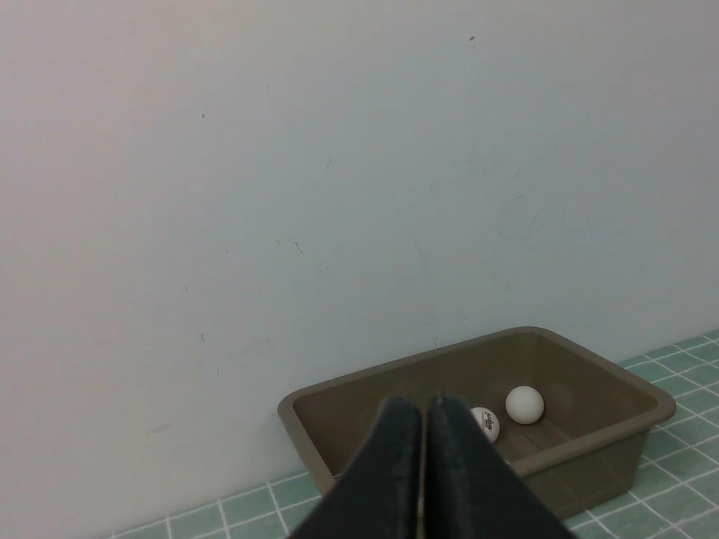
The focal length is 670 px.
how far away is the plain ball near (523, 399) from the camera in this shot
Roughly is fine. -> ~0.72 m
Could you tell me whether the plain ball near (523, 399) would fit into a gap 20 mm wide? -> no
